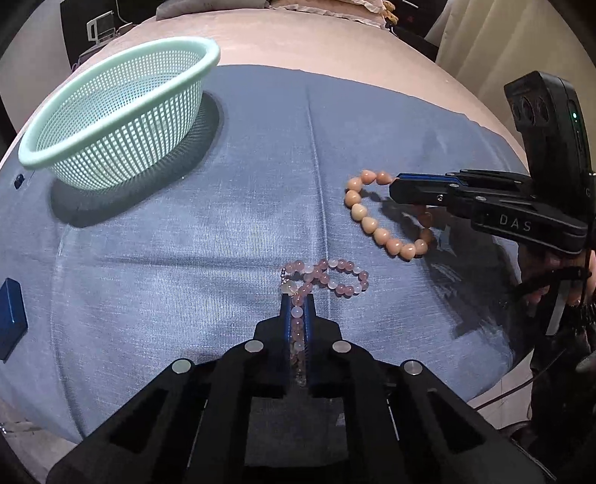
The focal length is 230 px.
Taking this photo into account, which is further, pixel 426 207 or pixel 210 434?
pixel 426 207

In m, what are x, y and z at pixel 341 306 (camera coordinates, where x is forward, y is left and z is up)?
(0.138, -0.027, -0.039)

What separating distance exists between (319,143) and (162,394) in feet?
0.691

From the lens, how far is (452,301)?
0.493 feet

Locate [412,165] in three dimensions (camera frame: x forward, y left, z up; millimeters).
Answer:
(215, -120, 80)

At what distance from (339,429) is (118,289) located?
16.3 cm

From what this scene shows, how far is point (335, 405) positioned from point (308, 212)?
12.9 cm

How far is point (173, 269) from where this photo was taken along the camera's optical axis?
129mm

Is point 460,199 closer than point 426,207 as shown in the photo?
Yes

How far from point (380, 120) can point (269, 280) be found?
0.769 feet

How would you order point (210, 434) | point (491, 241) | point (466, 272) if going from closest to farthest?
point (210, 434)
point (466, 272)
point (491, 241)

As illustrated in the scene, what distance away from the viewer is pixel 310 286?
0.459 ft

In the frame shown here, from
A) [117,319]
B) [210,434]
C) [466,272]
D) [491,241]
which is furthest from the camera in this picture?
[491,241]

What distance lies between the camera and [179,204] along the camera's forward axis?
0.148 m

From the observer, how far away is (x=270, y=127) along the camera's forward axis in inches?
7.88

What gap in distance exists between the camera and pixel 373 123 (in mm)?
238

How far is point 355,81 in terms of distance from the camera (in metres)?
0.293

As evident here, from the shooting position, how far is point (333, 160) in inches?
7.56

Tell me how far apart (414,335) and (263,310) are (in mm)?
100

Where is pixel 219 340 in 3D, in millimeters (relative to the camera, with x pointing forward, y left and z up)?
(119, 45, -56)

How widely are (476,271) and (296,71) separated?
33.6 centimetres

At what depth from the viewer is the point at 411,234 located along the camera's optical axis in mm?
171

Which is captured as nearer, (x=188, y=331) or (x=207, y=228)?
(x=188, y=331)
